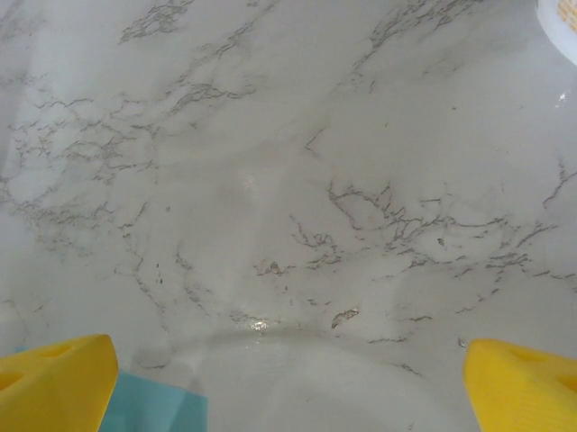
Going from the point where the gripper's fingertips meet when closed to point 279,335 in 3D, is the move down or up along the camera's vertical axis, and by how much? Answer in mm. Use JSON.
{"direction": "down", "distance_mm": 22}

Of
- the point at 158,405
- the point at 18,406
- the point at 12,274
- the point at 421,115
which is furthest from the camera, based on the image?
the point at 12,274

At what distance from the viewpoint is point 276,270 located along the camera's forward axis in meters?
0.181

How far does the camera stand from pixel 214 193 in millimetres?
207

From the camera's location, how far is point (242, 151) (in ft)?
0.663

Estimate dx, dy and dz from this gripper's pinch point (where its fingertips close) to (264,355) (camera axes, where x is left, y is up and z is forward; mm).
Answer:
(12, -33, 84)

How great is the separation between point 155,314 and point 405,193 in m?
0.160

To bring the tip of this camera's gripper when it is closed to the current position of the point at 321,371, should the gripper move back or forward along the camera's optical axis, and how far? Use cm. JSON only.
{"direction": "forward", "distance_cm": 7.0}

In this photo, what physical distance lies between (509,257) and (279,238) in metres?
0.102

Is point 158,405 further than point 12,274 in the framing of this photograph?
No

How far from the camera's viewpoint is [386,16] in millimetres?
174

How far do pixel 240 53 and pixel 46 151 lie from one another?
7.69 inches

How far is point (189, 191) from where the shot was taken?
215 millimetres

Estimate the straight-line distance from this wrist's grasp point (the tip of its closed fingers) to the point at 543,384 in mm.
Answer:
55

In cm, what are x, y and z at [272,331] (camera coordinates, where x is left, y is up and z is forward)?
(0.8, -5.6, 17.7)

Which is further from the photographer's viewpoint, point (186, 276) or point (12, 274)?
point (12, 274)

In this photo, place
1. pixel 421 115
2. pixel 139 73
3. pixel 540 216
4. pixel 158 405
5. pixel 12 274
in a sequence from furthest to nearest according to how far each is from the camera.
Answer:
pixel 12 274
pixel 139 73
pixel 158 405
pixel 421 115
pixel 540 216

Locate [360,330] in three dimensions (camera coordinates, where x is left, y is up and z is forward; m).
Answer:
(-0.032, -0.050, 0.158)

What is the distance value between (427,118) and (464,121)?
15 mm

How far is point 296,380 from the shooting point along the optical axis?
0.168 metres

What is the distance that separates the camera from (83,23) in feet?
0.973

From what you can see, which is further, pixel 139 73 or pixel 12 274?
pixel 12 274

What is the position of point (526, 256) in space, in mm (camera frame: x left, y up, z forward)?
(-91, -15, 134)

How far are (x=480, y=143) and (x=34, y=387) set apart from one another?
164 millimetres

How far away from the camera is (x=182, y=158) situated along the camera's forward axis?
0.222m

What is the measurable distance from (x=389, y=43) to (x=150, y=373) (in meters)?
0.224

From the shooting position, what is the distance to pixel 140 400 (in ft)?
0.688
